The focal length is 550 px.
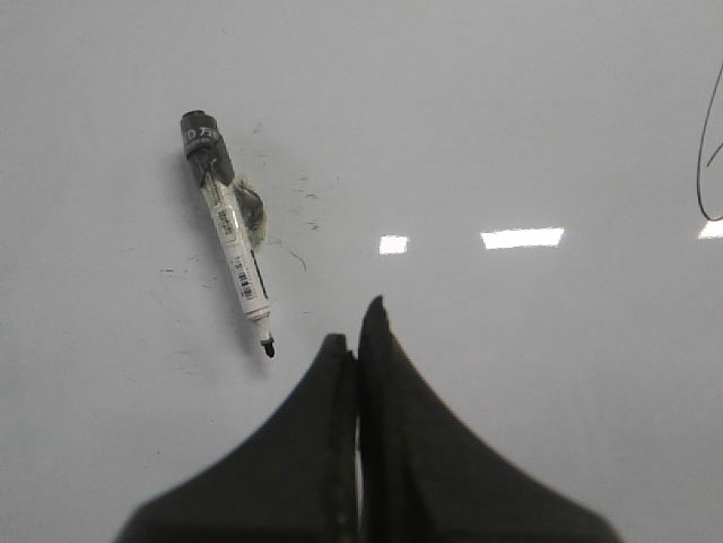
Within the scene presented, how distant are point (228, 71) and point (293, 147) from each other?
0.06 metres

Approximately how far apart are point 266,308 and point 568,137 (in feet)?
0.67

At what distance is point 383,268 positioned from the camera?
1.060 ft

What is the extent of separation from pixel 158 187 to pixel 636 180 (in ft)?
0.92

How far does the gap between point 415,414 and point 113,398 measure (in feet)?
0.90

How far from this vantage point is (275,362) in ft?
1.04

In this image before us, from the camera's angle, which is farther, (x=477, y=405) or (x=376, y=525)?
(x=477, y=405)

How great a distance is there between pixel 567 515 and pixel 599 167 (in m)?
0.30

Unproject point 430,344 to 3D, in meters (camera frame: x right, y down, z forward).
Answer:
(0.040, 0.057, 0.321)

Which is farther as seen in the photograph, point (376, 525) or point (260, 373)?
point (260, 373)

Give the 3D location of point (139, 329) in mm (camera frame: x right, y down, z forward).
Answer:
(-126, 47, 315)

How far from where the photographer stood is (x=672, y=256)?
328mm

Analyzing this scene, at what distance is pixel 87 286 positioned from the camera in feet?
1.03

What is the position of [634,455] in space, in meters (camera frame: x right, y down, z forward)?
(0.156, 0.120, 0.321)

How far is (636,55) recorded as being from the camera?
1.100ft

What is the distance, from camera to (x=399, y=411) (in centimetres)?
8.8

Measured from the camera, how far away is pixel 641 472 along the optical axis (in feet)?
1.05

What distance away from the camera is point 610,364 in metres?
0.32

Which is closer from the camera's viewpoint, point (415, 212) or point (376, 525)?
point (376, 525)

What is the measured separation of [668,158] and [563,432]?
6.79 inches

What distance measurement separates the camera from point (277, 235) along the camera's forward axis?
32.2 cm
